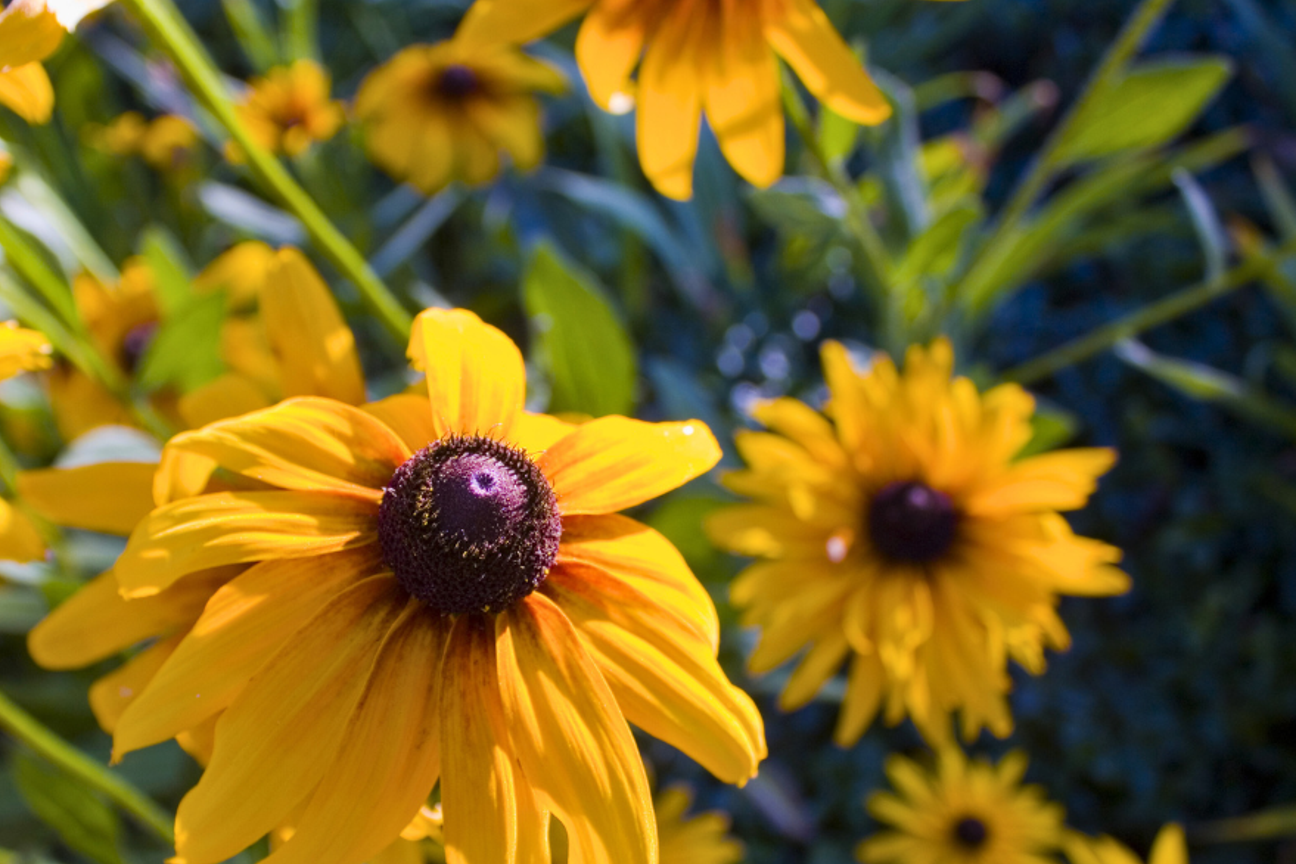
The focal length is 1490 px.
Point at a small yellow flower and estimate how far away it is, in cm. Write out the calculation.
Position in the image: (907, 541)
Edge pixels: (791, 400), (1010, 726)
Size in pixels = sqrt((1010 - 791)^2 + (726 - 400)^2) = 393 px
True size: about 6.6 cm
Distance from the camera = focal length * true size / size in pixels = 1490 * 6.6 / 393 = 25.0 cm
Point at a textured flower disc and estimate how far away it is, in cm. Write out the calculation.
Position in the image: (469, 525)
Edge pixels: (379, 512), (559, 540)
Size in pixels = sqrt((559 - 379)^2 + (540 - 512)^2) = 182 px
True size: about 1.9 cm
Distance from the camera = focal length * true size / size in pixels = 1490 * 1.9 / 182 = 15.6 cm
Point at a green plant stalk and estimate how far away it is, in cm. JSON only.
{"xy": [252, 154], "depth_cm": 19.8}
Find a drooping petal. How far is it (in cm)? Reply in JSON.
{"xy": [580, 779], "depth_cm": 15.2}
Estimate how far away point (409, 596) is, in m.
0.162
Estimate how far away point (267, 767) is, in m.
0.151
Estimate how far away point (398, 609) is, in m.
0.162
